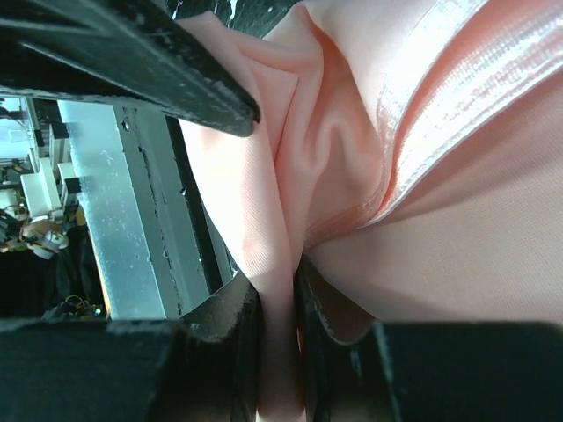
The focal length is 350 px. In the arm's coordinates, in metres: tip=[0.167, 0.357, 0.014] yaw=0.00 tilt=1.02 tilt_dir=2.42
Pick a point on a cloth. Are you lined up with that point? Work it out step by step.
Cloth: pixel (399, 162)
Spot straight below the gripper: (295, 254)
Error right in the picture ≈ 0.054 m
Error up in the picture ≈ 0.047 m
Picture right, in the arm's axes = (cos(yaw), sin(yaw)) = (cos(0.00), sin(0.00)) = (1.000, 0.000)
Picture up, in the arm's axes = (-sin(yaw), cos(yaw)) = (0.000, 1.000)
Move = error right × picture right + error up × picture up = 0.054 × (1.000, 0.000) + 0.047 × (0.000, 1.000) = (0.054, 0.047) m
Target = tip + move = (0.167, 0.357) + (0.054, 0.047) = (0.221, 0.404) m
Distance to move = √(0.054² + 0.047²) = 0.072 m
Lined up (within 0.02 m)? 0.072 ≥ 0.02, so no
